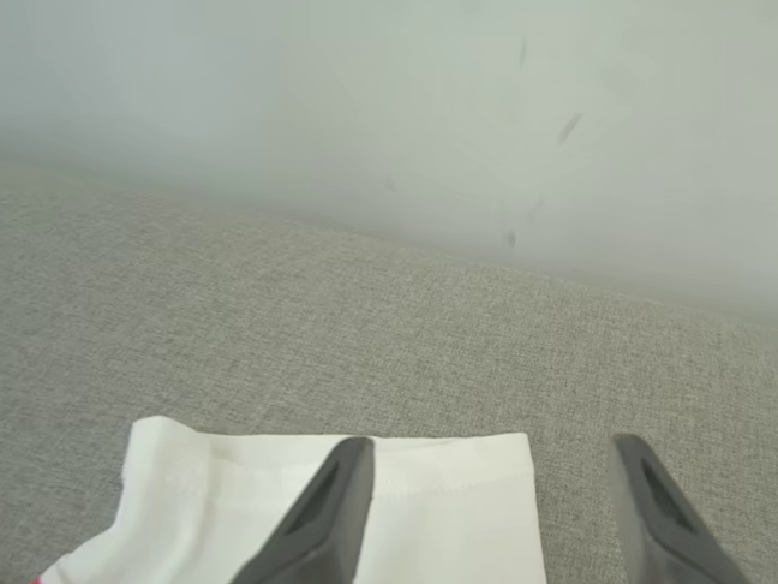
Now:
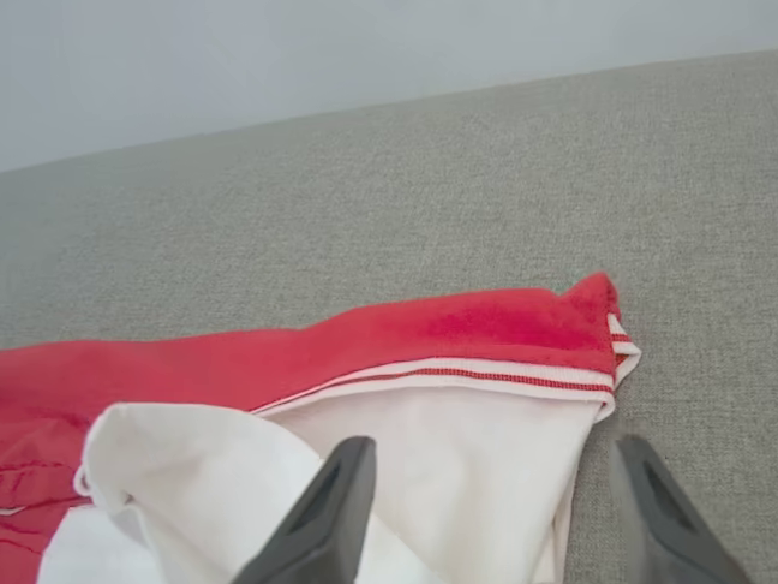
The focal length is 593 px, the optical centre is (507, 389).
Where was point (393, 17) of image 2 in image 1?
[373, 95]
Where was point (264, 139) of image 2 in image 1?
[124, 293]
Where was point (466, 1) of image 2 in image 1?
[477, 114]
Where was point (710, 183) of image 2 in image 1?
out of view
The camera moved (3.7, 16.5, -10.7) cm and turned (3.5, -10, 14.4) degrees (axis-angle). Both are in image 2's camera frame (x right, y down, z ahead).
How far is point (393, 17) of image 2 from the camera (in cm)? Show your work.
Same point in image 1: (373, 95)
Lens distortion: small
Without the rotation = (373, 95) rotated by (-3.5, 10, -14.4) degrees = (420, 174)
Parallax in y = 174 − 17 = 157 px
Pixels from centre = 174 − 389 = -215 px
Depth = (focal length × move down − pixels from centre × move ahead) ÷ parallax = (593 × 16.5 − (-215) × (-10.7)) ÷ 157 = (9784.5 − 2300.5) ÷ 157 = 7484 ÷ 157 = 47.7 cm
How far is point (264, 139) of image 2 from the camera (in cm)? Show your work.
Same point in image 1: (124, 293)
Lens distortion: small
Without the rotation = (124, 293) rotated by (-3.5, 10, -14.4) degrees = (251, 413)
Parallax in y = 413 − 139 = 274 px
Pixels from centre = 413 − 389 = 24 px
Depth = (focal length × move down − pixels from centre × move ahead) ÷ parallax = (593 × 16.5 − 24 × (-10.7)) ÷ 274 = (9784.5 − (-256.8)) ÷ 274 = 10041.3 ÷ 274 = 36.6 cm
